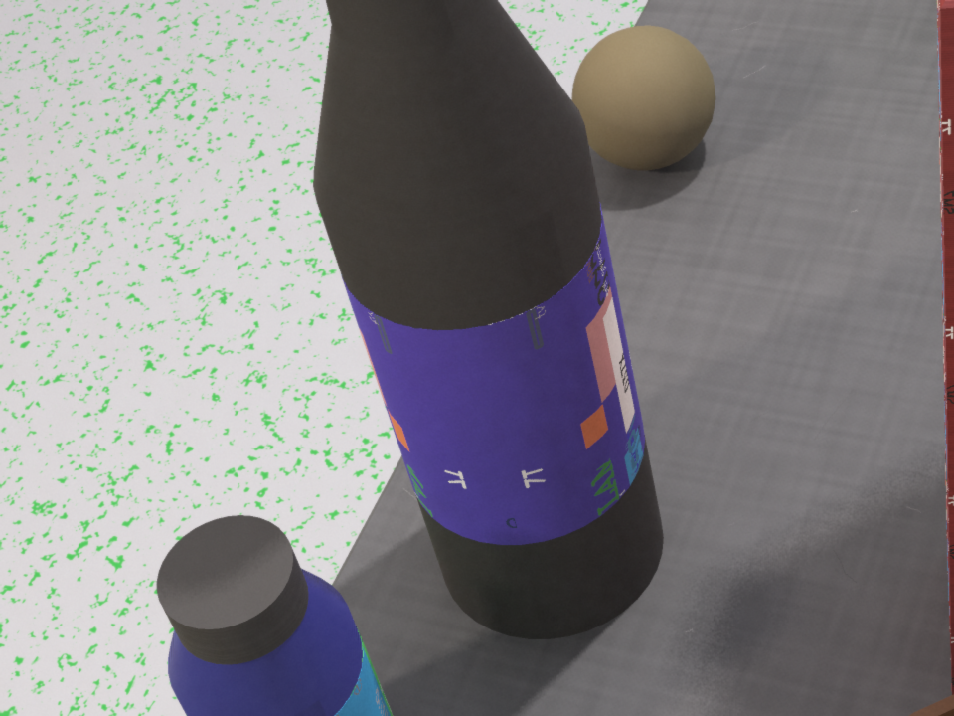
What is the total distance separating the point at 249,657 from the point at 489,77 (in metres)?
0.131

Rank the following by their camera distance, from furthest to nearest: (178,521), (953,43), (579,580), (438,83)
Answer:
(178,521), (579,580), (438,83), (953,43)

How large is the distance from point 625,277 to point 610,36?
76mm

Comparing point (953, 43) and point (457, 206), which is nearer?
point (953, 43)

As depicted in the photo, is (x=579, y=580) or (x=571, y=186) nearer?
(x=571, y=186)

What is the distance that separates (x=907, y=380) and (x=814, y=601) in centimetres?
7.8

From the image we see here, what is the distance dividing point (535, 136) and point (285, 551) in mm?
102

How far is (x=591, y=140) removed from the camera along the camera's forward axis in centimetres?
58.1

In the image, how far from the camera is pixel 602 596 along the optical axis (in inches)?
18.63

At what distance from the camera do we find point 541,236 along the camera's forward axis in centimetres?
38.9

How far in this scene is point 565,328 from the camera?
16.11 inches

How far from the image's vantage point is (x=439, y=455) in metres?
0.435

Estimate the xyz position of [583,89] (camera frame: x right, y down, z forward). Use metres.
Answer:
(0.033, -0.082, 0.575)

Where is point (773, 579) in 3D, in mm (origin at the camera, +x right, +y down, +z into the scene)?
(76, 57, 480)

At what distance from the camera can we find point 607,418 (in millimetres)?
437

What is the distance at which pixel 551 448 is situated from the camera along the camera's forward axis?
43.0cm

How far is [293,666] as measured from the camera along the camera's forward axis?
40.1cm
